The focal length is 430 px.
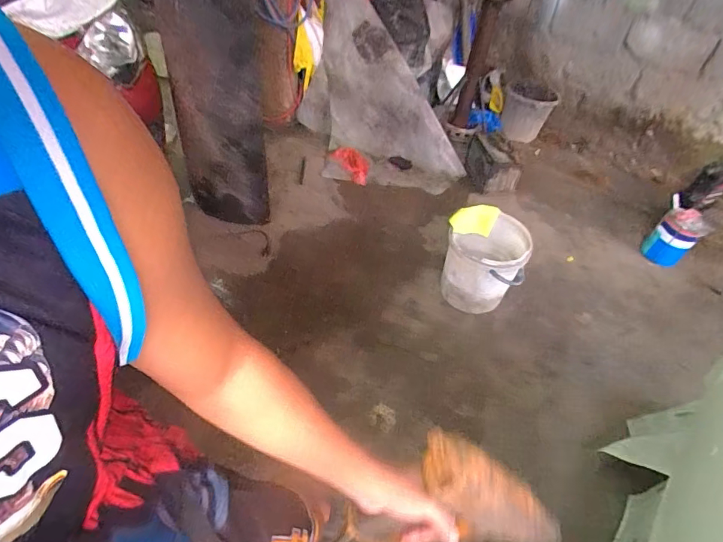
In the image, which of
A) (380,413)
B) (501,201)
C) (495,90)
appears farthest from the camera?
(495,90)

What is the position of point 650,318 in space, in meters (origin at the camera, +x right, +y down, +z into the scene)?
(1.118, 0.184, 1.677)

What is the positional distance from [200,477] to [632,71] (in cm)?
240.8

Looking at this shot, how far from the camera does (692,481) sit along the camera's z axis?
0.984 metres

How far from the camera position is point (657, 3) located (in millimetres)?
1761

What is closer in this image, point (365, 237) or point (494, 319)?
point (494, 319)

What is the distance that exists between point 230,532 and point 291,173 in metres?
2.081

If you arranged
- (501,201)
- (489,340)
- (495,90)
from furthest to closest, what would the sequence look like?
(495,90) > (501,201) > (489,340)

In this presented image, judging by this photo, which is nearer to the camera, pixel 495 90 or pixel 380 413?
pixel 380 413

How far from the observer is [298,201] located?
2195 mm

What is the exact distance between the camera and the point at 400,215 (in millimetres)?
2031

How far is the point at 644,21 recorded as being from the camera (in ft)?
6.052

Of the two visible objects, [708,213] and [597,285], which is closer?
[597,285]

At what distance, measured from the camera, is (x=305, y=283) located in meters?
1.803

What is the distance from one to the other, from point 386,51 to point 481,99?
581 millimetres

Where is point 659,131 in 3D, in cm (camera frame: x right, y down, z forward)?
(146.0, -68.1, 212.1)

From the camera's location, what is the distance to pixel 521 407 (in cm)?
141.7

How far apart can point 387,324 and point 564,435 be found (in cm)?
68.7

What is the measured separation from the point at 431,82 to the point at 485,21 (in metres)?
0.416

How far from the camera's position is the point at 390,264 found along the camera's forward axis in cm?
185.9

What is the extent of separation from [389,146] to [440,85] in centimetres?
45.0

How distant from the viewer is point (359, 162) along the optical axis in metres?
2.189

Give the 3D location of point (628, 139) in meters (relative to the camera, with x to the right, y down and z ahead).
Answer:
(1.380, -0.681, 2.238)
